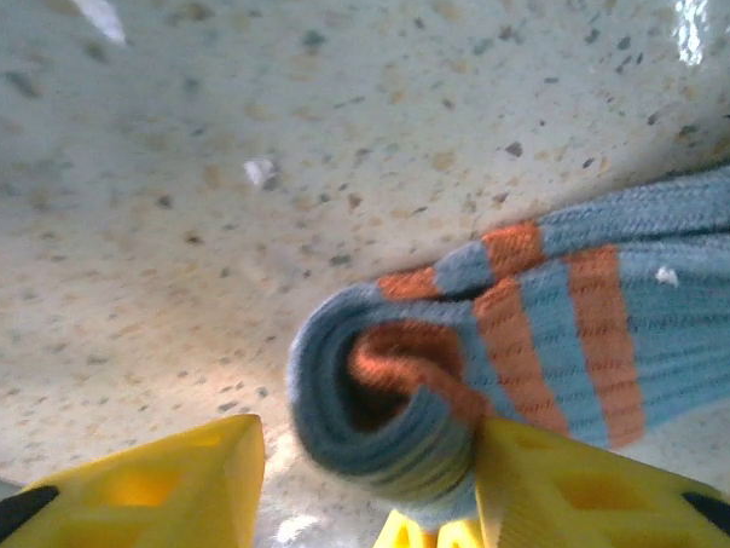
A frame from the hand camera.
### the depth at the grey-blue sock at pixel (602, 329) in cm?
8.7 centimetres

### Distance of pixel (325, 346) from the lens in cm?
8.9 centimetres

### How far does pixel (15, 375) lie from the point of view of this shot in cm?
9.7 centimetres

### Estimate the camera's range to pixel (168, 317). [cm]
9.1 centimetres

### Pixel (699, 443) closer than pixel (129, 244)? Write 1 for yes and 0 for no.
0

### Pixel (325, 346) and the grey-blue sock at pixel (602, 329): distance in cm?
5.1 centimetres

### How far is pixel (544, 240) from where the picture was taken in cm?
8.0 centimetres

